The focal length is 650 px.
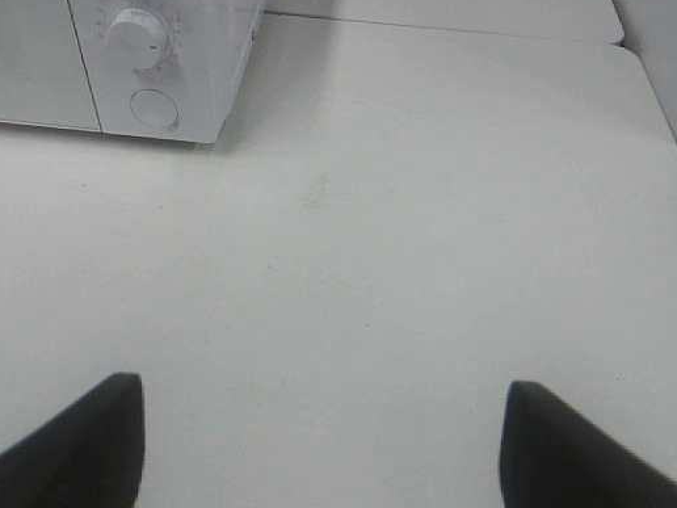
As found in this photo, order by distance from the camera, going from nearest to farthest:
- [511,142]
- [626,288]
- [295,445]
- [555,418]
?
[555,418] → [295,445] → [626,288] → [511,142]

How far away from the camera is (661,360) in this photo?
0.42 meters

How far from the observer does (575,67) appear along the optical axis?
2.117 feet

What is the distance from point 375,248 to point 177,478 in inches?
8.14

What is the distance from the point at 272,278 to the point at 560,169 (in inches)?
10.27

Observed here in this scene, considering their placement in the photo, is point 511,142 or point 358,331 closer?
point 358,331

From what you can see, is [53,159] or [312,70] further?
[312,70]

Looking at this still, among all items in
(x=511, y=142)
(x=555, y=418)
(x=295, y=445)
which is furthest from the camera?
(x=511, y=142)

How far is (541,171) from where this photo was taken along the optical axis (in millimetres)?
541

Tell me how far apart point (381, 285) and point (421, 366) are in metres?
0.07

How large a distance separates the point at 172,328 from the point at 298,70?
0.31 m

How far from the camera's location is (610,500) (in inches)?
3.55

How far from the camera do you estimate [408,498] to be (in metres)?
0.35

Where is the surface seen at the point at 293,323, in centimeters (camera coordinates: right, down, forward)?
(-3.0, 4.5, 42.6)

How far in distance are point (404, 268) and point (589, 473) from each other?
0.37 m

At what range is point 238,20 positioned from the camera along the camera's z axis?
54.9 cm

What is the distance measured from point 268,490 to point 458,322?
0.536 ft

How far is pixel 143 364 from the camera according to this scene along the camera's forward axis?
40.2cm

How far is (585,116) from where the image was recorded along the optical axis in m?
0.59

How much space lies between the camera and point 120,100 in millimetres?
501

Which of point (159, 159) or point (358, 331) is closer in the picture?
point (358, 331)

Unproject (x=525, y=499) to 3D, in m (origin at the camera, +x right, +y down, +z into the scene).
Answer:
(0.032, 0.042, 0.114)

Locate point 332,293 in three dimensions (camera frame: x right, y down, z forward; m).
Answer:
(-0.004, 0.027, 0.445)
